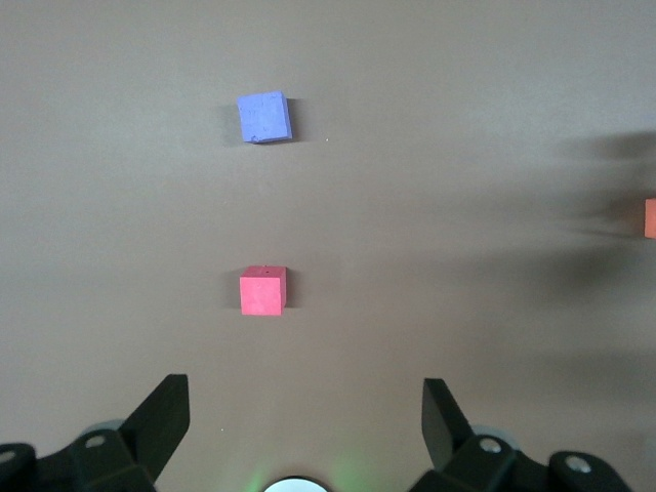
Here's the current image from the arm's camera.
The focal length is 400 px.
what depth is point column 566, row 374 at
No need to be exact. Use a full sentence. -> Point column 566, row 374 sits 67 centimetres from the camera.
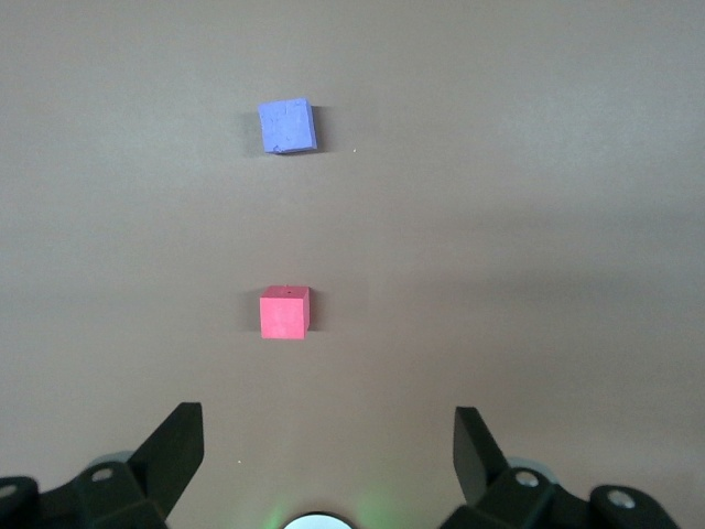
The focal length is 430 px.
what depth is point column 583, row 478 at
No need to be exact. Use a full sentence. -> Point column 583, row 478 sits 70 centimetres from the camera.
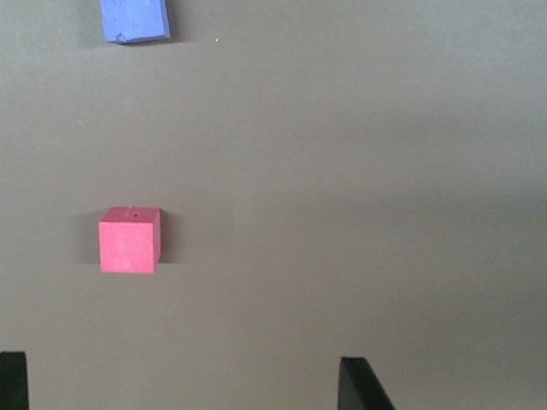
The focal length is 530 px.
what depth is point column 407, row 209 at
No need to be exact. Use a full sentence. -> Point column 407, row 209 sits 65 centimetres from the camera.
